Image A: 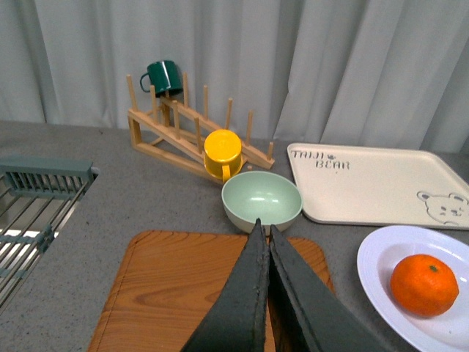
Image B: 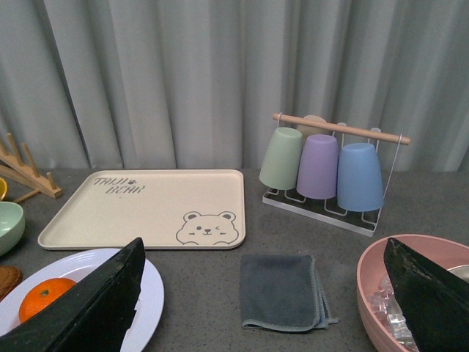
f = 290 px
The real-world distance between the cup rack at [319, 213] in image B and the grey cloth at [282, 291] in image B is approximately 0.218 meters.
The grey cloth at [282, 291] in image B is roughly 0.122 meters across.
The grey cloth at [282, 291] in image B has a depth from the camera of 0.430 meters.
